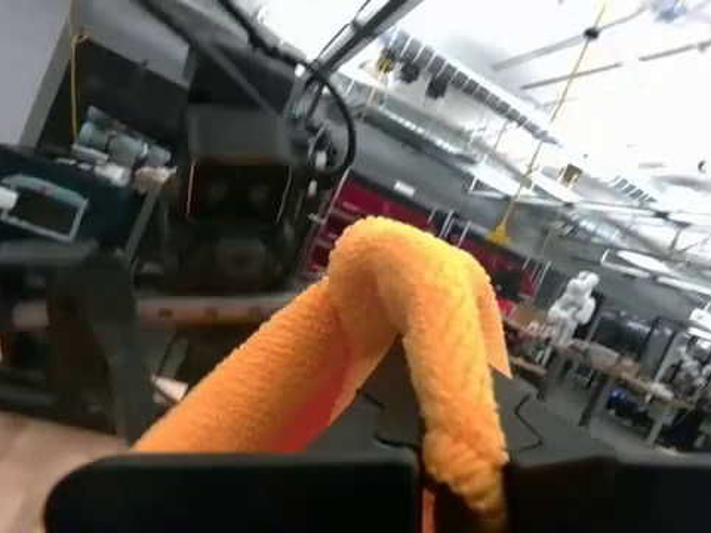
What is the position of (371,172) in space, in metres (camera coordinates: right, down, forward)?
(0.160, -0.921, 4.704)

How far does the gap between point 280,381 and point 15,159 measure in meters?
2.689

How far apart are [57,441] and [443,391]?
1.948 feet

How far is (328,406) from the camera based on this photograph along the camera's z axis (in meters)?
0.109

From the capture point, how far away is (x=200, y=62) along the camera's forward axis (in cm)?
25.3

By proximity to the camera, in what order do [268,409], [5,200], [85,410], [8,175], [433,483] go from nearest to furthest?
[433,483]
[268,409]
[5,200]
[85,410]
[8,175]

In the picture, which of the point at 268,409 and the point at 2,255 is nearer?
the point at 268,409

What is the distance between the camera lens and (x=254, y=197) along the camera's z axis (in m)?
0.234

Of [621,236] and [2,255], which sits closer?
[2,255]

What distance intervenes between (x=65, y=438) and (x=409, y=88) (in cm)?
463.0

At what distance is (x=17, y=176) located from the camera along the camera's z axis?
2.242 m

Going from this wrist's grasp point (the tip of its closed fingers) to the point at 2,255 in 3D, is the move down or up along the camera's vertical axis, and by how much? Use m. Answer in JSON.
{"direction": "up", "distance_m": 0.023}

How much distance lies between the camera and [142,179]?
8.316ft

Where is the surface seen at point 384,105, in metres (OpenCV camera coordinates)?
(0.289, -1.567, 4.664)

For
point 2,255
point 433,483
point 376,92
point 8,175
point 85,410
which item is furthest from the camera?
point 376,92

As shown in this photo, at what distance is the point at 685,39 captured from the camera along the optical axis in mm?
3103

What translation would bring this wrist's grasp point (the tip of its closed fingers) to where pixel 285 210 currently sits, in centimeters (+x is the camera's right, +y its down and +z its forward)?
(-5.2, -4.7, 13.6)

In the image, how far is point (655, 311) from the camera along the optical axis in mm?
4709

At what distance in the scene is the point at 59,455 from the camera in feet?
1.681

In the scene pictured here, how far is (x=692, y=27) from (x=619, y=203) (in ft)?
6.689

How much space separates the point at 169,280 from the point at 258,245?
0.044m

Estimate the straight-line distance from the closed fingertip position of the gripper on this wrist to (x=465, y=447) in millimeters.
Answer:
46

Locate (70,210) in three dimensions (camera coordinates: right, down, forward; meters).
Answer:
(-1.298, -0.253, 2.245)

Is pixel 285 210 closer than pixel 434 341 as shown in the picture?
No

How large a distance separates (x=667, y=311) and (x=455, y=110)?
298.1cm

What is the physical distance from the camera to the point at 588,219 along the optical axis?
4.807 meters

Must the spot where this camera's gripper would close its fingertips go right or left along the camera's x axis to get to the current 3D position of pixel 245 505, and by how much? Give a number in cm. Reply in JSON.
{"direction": "left", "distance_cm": 2.5}
